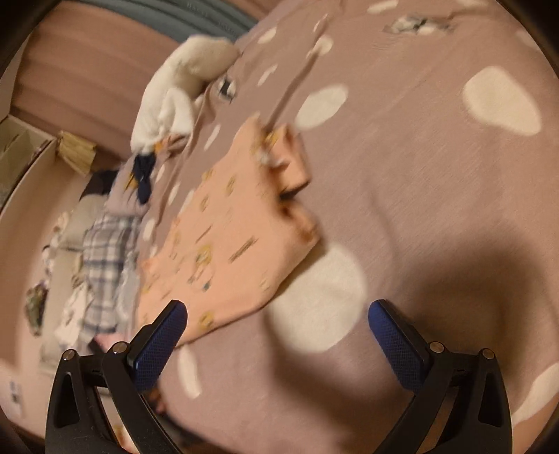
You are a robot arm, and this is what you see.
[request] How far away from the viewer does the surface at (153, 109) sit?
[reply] About 50.8 centimetres.
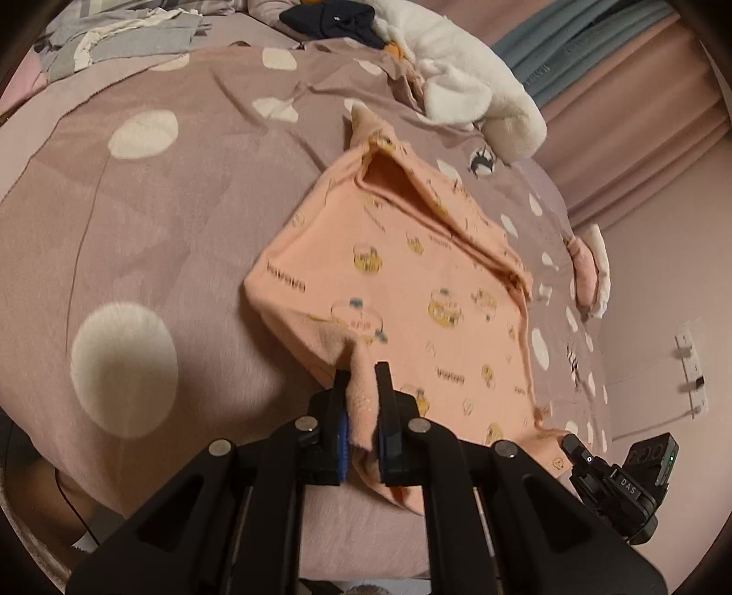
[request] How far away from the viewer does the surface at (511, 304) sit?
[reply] About 35.0 centimetres.
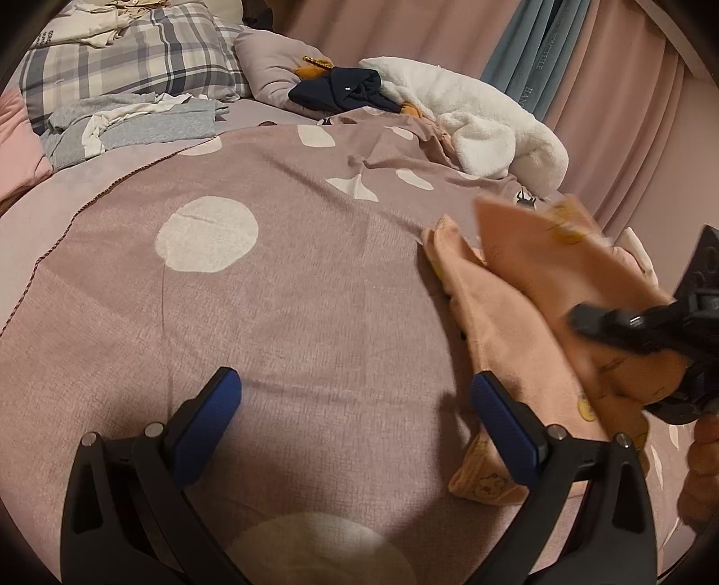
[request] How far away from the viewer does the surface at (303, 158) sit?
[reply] About 27.9 centimetres.
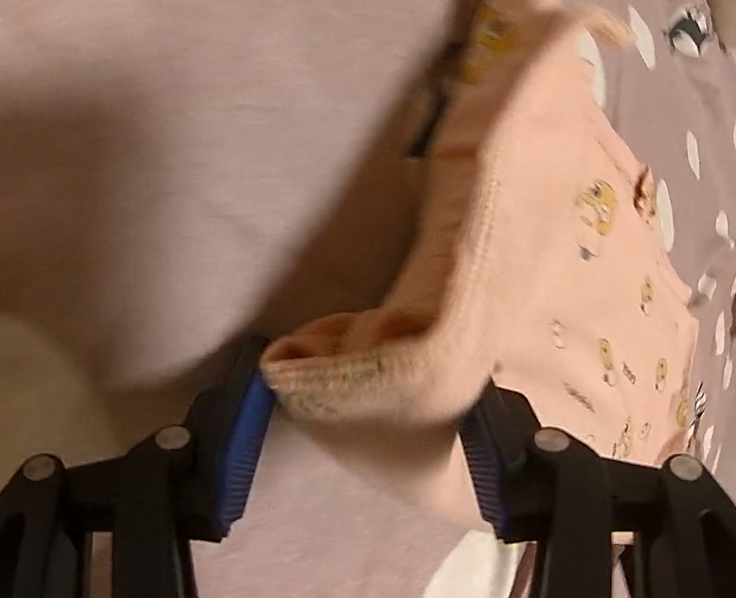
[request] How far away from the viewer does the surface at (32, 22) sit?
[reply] About 7.3 centimetres.
